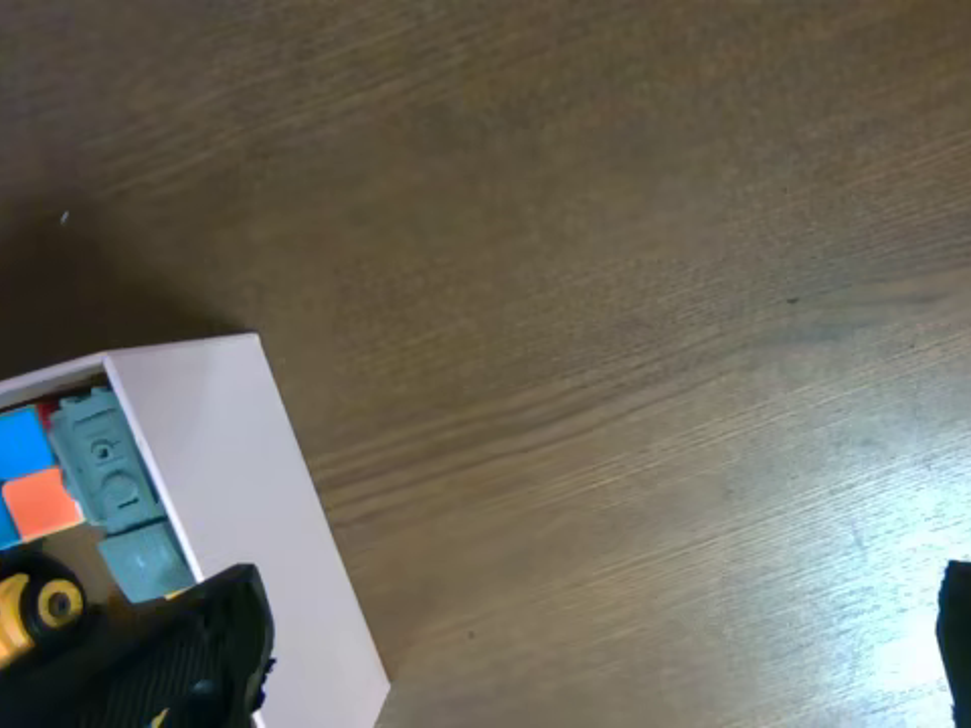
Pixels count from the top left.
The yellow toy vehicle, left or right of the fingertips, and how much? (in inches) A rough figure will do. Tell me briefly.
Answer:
10 inches left, approximately.
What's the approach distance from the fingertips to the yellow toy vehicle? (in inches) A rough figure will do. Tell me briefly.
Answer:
5 inches from the fingertips.
